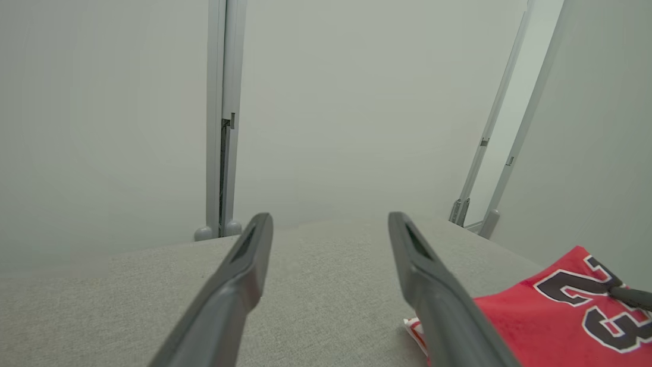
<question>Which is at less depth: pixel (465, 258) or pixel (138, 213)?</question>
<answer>pixel (465, 258)</answer>
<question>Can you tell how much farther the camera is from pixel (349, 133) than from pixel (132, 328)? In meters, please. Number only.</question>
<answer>0.578</answer>
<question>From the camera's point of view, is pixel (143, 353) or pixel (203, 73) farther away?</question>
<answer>pixel (203, 73)</answer>
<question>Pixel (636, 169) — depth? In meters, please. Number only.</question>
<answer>0.729</answer>
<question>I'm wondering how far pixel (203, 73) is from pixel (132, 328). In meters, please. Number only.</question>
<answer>0.479</answer>
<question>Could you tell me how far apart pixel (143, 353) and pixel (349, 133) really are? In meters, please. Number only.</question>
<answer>0.691</answer>
